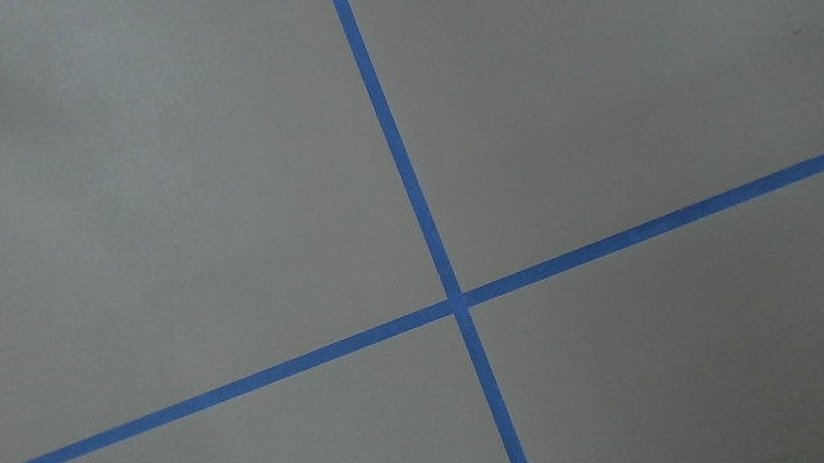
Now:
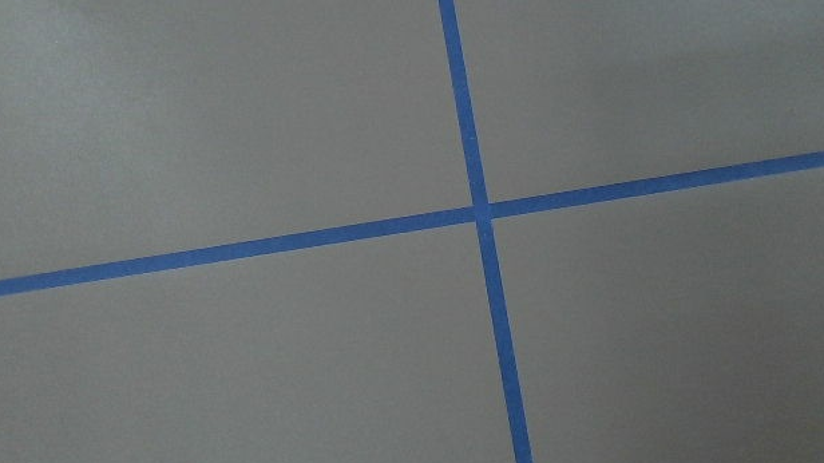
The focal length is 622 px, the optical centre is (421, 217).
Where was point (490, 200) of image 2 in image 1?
[463, 289]
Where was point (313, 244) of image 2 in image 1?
[310, 365]
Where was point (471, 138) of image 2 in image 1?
[432, 234]
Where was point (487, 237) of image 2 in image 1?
[468, 327]
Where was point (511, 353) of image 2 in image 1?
[514, 434]
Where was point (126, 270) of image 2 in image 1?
[155, 422]
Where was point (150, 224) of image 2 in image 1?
[165, 376]
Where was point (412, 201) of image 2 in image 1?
[391, 306]
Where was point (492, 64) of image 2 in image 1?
[437, 157]
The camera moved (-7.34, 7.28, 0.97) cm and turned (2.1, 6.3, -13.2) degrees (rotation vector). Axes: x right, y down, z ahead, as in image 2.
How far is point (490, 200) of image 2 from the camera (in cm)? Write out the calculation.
Match in image 1: (463, 289)
Lens distortion: small
Without the rotation = (463, 289) rotated by (-2.1, -6.3, 13.2) degrees = (375, 312)
Shift in x = 375 − 490 = -115 px
Pixels from centre = 375 − 421 = -46 px
Depth = (focal length × move right − pixels from centre × move ahead) ÷ shift = (622 × (-7.34) − (-46) × 0.97) ÷ (-115) = (-4565.48 − (-44.62)) ÷ (-115) = -4520.86 ÷ (-115) = 39.3 cm
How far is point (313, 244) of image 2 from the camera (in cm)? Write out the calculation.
Match in image 1: (310, 365)
Lens distortion: small
Without the rotation = (310, 365) rotated by (-2.1, -6.3, 13.2) degrees = (202, 355)
Shift in x = 202 − 313 = -111 px
Pixels from centre = 202 − 421 = -219 px
Depth = (focal length × move right − pixels from centre × move ahead) ÷ shift = (622 × (-7.34) − (-219) × 0.97) ÷ (-111) = (-4565.48 − (-212.43)) ÷ (-111) = -4353.05 ÷ (-111) = 39.2 cm
